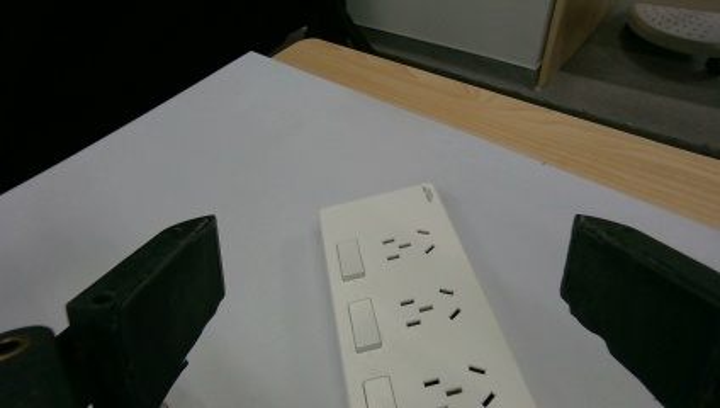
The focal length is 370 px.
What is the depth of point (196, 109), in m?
0.43
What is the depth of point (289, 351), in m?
0.23
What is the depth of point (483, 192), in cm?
28.4
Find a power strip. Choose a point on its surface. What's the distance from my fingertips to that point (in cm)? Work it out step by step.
Where the fingertips would meet: at (388, 232), depth ≈ 11.2 cm
Power strip: at (428, 359), depth ≈ 18.7 cm
Forward = object depth − fingertip depth = 18.7 − 11.2 = 7.5 cm
Right of the fingertips ≈ 2.7 cm
Down from the fingertips ≈ 7.0 cm
Straight-line distance = √(forward² + right² + down²) = √(7.5² + 2.7² + 7.0²) = 10.6 cm
